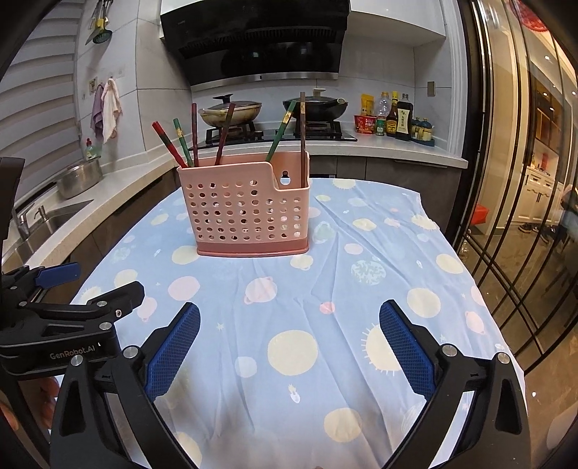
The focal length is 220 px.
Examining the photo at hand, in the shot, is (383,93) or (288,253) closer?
(288,253)

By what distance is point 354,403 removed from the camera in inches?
6.26

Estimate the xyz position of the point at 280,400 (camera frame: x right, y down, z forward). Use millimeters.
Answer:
(-9, 144, 167)

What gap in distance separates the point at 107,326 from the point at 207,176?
9.24 inches

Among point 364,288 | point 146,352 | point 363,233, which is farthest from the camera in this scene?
point 363,233

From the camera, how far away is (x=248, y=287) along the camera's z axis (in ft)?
0.938

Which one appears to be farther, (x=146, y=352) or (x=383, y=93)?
(x=383, y=93)

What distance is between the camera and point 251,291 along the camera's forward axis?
281mm

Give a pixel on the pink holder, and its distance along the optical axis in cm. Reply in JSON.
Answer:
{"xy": [249, 213], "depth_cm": 30.3}

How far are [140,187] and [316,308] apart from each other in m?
0.683

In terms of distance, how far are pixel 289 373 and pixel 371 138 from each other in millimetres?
1077

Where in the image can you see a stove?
(271, 134)

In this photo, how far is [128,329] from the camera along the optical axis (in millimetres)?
219

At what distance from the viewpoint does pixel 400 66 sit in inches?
37.82

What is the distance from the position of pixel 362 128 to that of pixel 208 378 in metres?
1.280

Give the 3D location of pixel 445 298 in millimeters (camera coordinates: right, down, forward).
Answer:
(214, 78, 248)

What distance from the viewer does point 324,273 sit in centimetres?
30.6

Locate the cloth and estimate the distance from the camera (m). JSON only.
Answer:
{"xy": [325, 289], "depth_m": 0.282}

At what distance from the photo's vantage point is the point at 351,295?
0.883 feet

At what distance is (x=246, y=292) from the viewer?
0.280 meters
